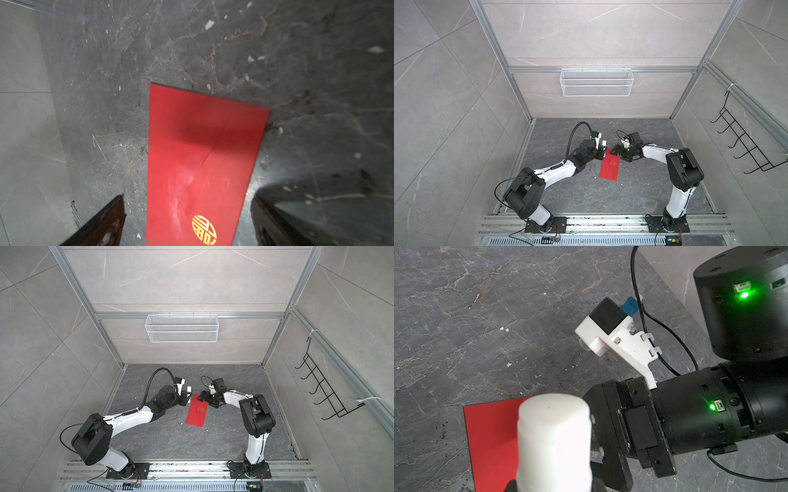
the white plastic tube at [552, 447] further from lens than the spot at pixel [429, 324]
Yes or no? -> No.
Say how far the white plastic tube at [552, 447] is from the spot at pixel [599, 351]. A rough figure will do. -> About 173 mm.
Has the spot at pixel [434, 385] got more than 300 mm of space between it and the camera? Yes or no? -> No.
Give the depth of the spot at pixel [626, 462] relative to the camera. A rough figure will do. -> It's about 163 mm away.
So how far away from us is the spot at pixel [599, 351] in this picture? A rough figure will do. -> 233 mm, roughly.
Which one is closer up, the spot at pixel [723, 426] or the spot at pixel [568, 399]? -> That's the spot at pixel [568, 399].
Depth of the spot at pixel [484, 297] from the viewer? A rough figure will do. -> That's 316 mm.
